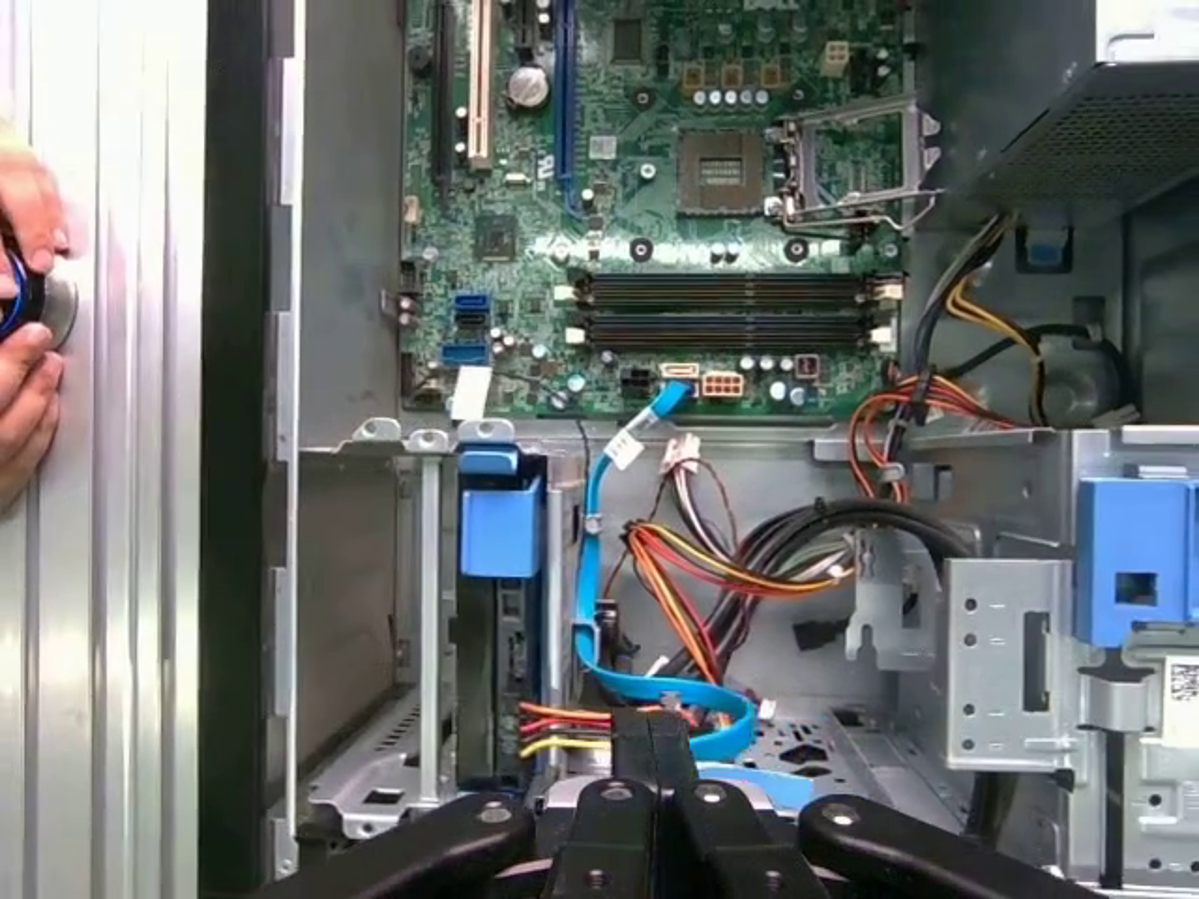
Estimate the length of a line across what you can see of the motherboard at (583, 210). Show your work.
True span ≈ 24.3 cm
Opposite edges: (403, 210), (900, 210)
Apparent span = 900 − 403 = 497 px
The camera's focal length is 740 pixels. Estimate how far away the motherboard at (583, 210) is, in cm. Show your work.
Depth = focal length × true span ÷ apparent span = 740 × 24.3 ÷ 497 = 36.2 cm
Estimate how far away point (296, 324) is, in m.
0.224
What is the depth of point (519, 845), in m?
0.103
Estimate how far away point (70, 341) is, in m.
0.407
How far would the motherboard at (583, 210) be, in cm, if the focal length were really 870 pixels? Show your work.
Depth = focal length × true span ÷ apparent span = 870 × 24.3 ÷ 497 = 42.5 cm
